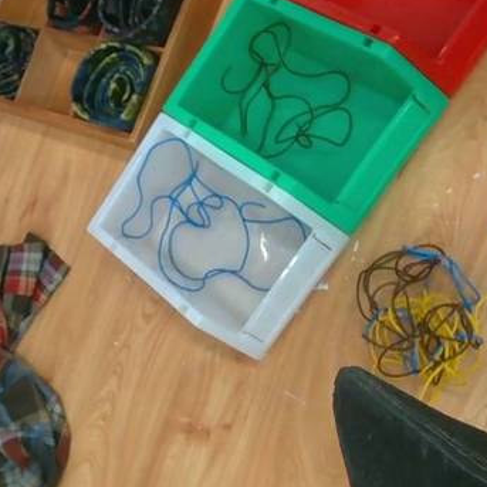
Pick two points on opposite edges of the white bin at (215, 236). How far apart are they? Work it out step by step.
Physical size: about 18.6 cm
Opposite edges: (120, 176), (303, 302)
Size in the image = sqrt((303 - 120)^2 + (302 - 176)^2) = 222 px
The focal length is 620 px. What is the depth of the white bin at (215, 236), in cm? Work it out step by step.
Depth = focal length * physical size / size in the image = 620 * 18.6 / 222 = 51.9 cm
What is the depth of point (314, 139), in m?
0.52
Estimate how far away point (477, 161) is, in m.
0.46
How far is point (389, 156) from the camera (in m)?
0.45
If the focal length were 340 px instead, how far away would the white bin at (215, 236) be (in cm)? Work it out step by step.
Depth = focal length * physical size / size in the image = 340 * 18.6 / 222 = 28.5 cm
